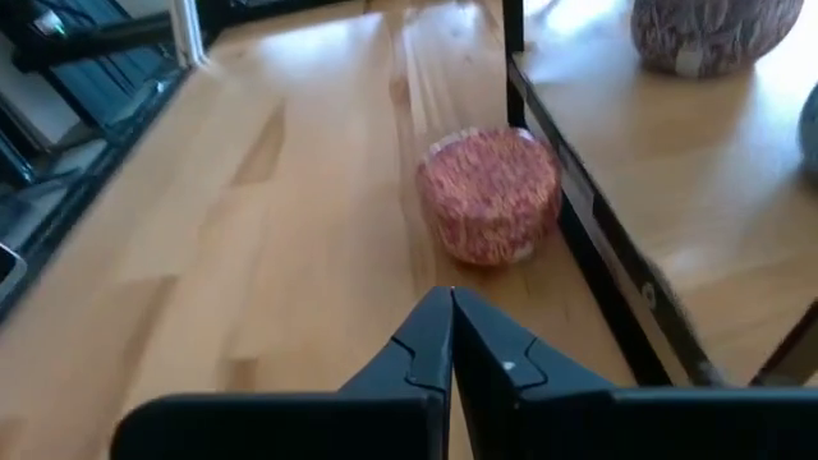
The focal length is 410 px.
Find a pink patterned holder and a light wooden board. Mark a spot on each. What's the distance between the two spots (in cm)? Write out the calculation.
Pink patterned holder: at (490, 168), depth ≈ 18.1 cm
Light wooden board: at (685, 145), depth ≈ 15.5 cm
Gap across the image ≈ 7.0 cm
Depth gap = 18.1 - 15.5 = 2.6 cm
Straight-line distance = sqrt(gap across the image^2 + depth gap^2) = sqrt(7.0^2 + 2.6^2) = 7.5 cm
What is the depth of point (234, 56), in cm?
45.2
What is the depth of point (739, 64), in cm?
17.9
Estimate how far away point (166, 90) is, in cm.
41.9
